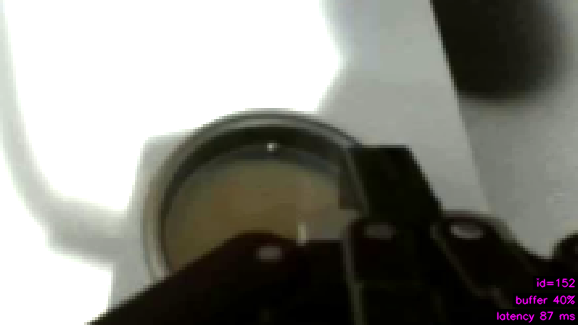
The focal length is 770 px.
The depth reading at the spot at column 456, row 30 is 60.8 centimeters.
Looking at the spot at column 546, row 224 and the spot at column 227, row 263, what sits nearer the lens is the spot at column 227, row 263.
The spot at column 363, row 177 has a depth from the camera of 15.2 centimeters.
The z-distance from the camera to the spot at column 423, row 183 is 15.1 centimeters.
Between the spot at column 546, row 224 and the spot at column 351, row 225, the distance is 37.7 centimeters.
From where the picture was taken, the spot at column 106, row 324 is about 10.2 centimeters away.
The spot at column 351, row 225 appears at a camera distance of 13.2 centimeters.
